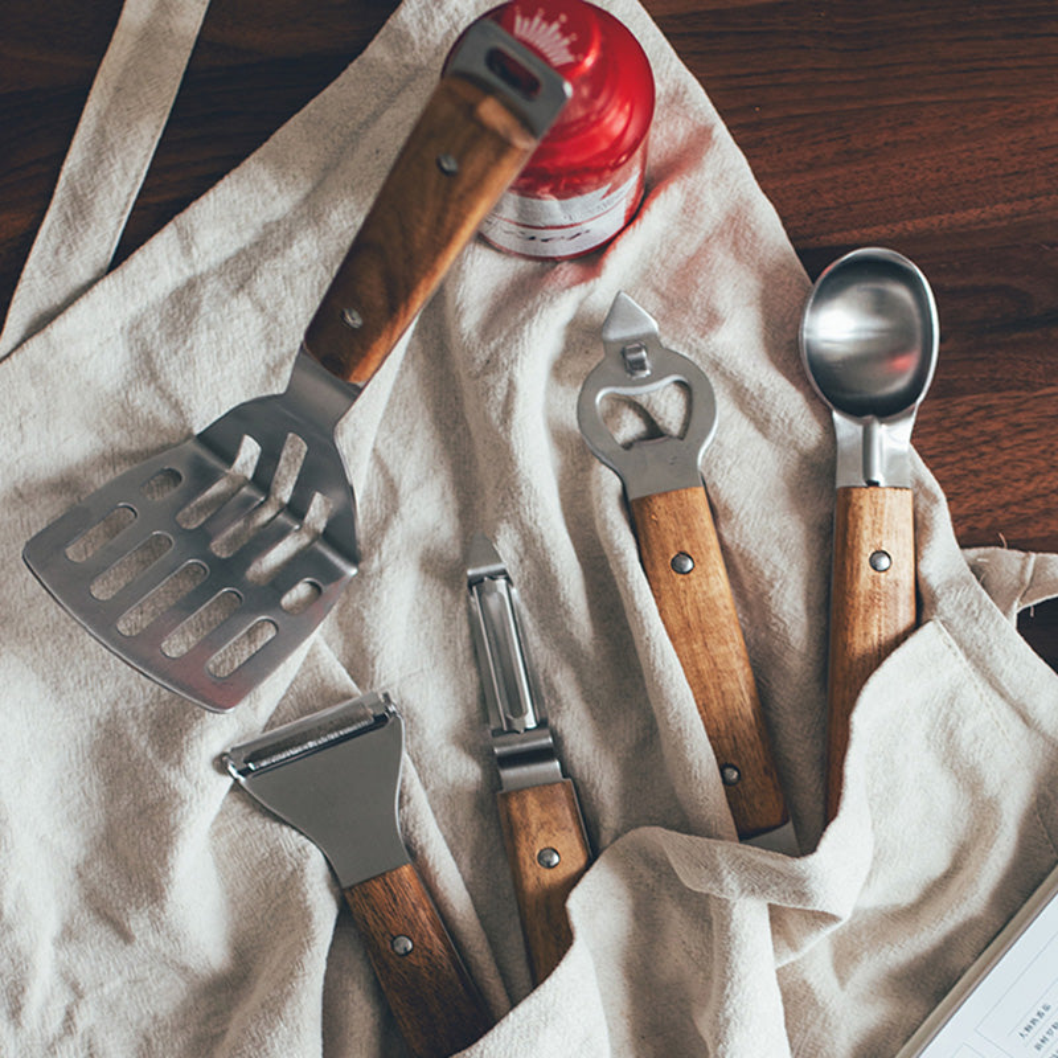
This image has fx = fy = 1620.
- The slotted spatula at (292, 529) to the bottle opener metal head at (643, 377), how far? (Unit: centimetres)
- 12.0 centimetres
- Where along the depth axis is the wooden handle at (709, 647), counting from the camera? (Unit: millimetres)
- 498 millimetres
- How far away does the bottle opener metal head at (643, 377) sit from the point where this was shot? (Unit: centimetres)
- 50.6 centimetres
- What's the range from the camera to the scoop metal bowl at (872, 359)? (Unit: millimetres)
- 507 millimetres
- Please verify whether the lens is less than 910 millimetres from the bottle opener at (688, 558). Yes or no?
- Yes
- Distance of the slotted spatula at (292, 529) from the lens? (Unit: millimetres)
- 513 millimetres
